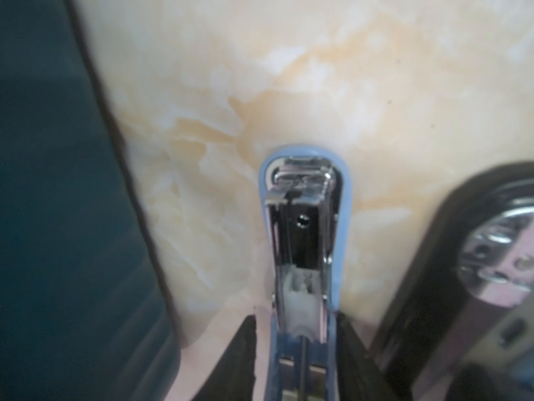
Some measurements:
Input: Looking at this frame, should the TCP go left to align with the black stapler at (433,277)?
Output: no
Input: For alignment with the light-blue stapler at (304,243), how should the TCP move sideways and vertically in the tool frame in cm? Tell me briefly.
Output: About 0.4 centimeters right and 4.8 centimeters up.
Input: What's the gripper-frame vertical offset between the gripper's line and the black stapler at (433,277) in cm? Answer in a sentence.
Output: Moving 4.1 centimeters up aligns it.
